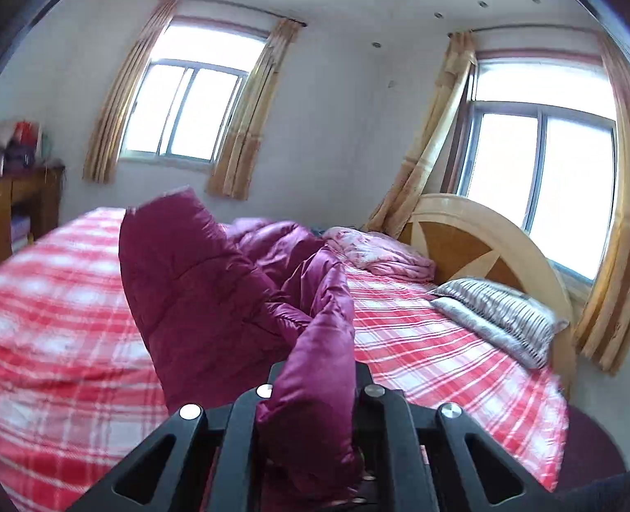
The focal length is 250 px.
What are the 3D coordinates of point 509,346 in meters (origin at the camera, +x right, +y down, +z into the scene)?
(0.654, 0.286, 0.624)

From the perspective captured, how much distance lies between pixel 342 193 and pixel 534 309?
2.121 m

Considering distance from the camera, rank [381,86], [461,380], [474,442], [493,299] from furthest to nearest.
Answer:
1. [381,86]
2. [493,299]
3. [461,380]
4. [474,442]

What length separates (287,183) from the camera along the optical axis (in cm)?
232.5

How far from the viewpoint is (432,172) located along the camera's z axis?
1534 millimetres

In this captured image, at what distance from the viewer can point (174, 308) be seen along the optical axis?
13.5cm

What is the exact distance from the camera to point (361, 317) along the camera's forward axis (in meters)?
0.648

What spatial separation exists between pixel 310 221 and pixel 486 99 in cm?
194.0

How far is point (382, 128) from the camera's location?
2124 millimetres

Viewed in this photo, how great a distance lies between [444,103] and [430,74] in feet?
1.942

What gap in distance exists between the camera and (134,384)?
0.237m

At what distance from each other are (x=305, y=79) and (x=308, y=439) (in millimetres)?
2630

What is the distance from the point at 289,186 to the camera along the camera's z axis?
2340 millimetres

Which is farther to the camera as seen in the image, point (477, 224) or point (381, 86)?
point (381, 86)

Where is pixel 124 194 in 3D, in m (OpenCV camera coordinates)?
(-1.692, -0.589, 1.755)

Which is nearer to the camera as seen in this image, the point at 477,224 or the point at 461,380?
the point at 461,380

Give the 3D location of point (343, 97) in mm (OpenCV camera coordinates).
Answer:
(283, -1613, 2201)

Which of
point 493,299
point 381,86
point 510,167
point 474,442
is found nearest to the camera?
point 474,442

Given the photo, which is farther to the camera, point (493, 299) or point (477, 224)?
point (477, 224)

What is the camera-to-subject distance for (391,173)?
6.546 ft

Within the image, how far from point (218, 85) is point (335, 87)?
1.128 m

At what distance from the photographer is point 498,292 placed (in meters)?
0.826

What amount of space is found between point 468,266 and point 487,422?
1063 millimetres
